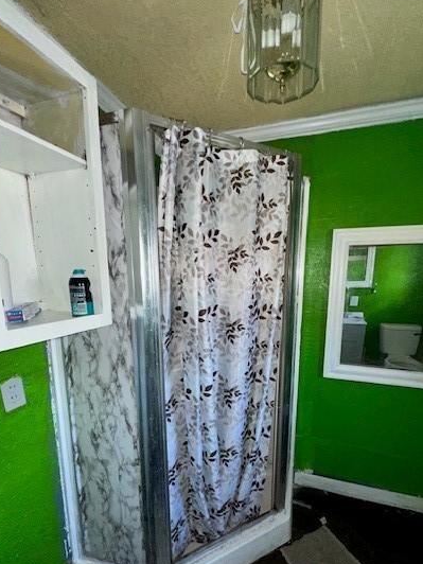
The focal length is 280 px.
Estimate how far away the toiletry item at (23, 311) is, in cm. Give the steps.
Edge pixels: (5, 317), (41, 307)
Physical size ≈ 11.0 cm
Size in the image = √((41 - 5)² + (317 - 307)²) = 37 px
Distance = focal length · physical size / size in the image = 280 · 11.0 / 37 = 83.2 cm
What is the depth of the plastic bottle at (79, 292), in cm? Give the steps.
Edge pixels: (77, 268), (83, 316)
Physical size ≈ 15.5 cm
Size in the image = √((83 - 77)² + (316 - 268)²) = 48 px
Distance = focal length · physical size / size in the image = 280 · 15.5 / 48 = 90.4 cm
